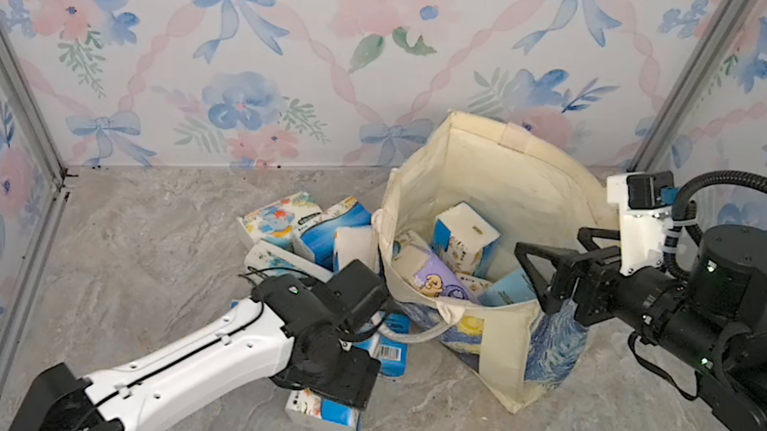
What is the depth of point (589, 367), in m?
0.970
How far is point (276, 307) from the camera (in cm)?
57.4
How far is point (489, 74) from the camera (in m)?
1.111
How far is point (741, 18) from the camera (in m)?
0.974
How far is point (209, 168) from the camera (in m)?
1.241
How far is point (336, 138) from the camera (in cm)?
121.7
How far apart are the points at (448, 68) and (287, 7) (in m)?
0.309
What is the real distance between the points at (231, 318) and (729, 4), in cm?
95.2
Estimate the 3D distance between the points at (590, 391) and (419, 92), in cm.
58.9
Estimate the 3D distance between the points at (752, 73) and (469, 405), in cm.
68.6
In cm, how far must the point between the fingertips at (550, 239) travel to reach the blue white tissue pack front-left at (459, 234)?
32.4
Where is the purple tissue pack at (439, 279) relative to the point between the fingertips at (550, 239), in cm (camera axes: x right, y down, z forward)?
-8.3, 5.5, 16.8
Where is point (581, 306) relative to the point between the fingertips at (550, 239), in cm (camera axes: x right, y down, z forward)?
-0.3, 6.2, -8.5
